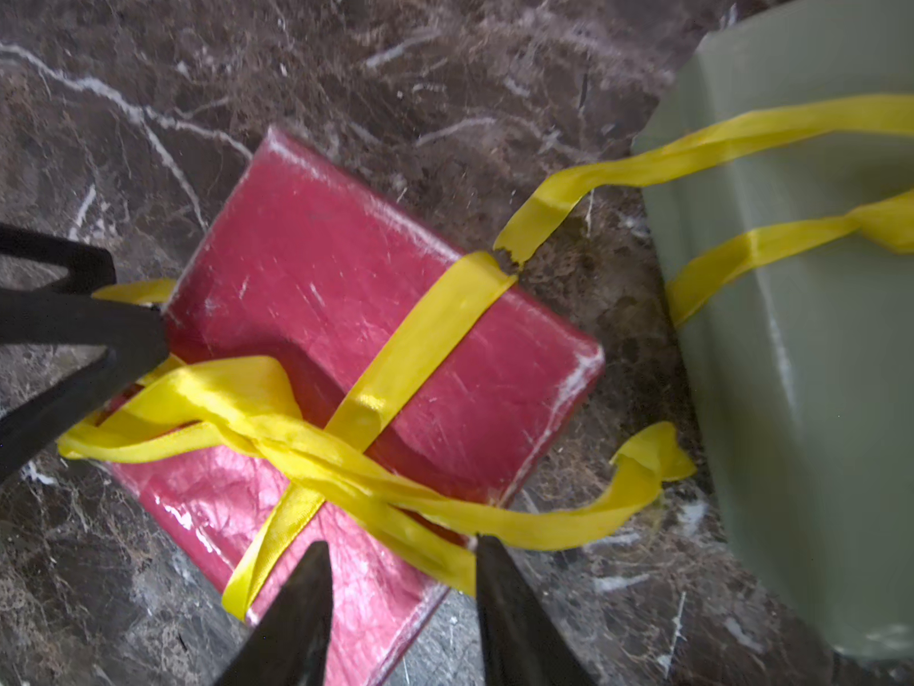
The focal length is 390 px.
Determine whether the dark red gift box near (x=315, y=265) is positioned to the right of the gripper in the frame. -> nope
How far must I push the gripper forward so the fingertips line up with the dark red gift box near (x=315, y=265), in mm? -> 59 mm more.
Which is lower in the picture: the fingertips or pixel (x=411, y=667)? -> Pixel (x=411, y=667) is lower in the picture.
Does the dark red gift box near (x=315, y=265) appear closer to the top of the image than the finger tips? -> Yep.
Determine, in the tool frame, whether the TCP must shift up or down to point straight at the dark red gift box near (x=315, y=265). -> Go up.
